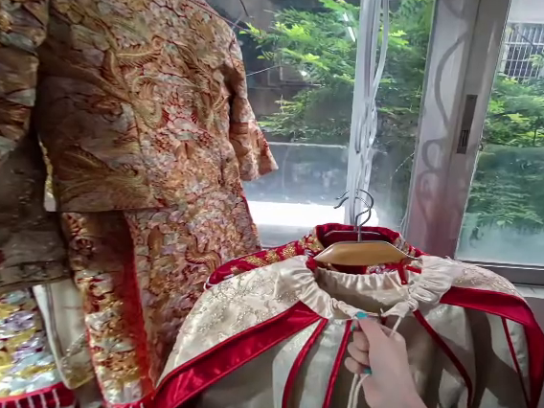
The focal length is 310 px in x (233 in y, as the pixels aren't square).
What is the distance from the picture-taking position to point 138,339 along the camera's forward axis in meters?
0.59

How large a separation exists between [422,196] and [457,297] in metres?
0.47

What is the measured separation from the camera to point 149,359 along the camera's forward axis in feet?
2.00

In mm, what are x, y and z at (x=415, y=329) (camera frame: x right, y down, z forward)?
(195, 230, 393)

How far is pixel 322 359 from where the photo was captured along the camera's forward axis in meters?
0.41

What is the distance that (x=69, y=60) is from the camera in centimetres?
39.5

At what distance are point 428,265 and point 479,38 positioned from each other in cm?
66.5

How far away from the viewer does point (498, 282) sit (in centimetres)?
35.8

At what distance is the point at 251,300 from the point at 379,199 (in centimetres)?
54.4

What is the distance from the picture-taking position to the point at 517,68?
4.93 meters

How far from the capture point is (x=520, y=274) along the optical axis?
107.6 cm

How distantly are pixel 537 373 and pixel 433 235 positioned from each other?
0.48 meters

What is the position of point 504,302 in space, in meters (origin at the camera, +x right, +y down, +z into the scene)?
(0.308, 0.178, 0.349)

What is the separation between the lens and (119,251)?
521 millimetres

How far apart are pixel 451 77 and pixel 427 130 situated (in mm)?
167

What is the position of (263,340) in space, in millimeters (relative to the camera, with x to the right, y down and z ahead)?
(-4, 229, 421)

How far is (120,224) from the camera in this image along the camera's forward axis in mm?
500

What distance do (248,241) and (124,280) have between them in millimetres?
301
